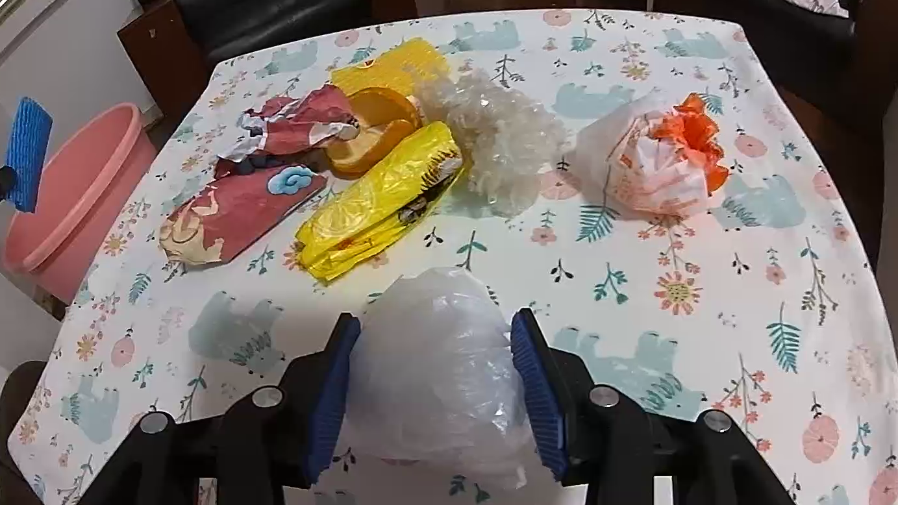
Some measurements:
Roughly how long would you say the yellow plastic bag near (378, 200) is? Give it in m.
0.094 metres.

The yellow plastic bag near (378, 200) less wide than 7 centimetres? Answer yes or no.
Yes.

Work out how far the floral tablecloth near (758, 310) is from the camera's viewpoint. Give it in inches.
5.0 inches.

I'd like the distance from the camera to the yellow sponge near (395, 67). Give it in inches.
10.7 inches.

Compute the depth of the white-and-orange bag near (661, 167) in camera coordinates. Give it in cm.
14.6 centimetres.

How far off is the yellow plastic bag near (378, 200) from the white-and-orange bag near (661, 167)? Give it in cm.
12.5 centimetres.

